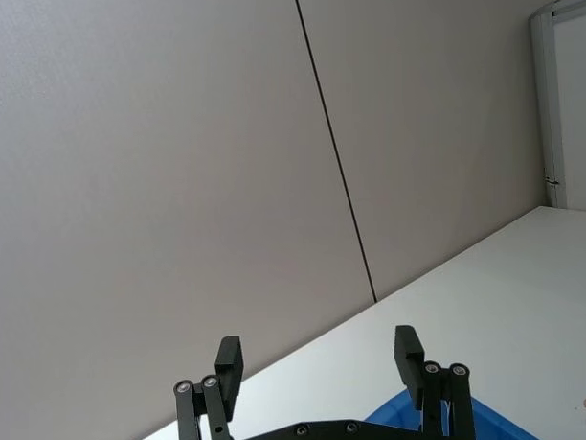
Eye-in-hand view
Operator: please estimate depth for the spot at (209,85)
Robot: 18 inches
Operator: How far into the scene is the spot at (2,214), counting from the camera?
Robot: 15 inches
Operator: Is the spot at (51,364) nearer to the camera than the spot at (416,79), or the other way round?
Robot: the spot at (51,364)
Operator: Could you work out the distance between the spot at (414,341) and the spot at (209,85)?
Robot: 15 inches
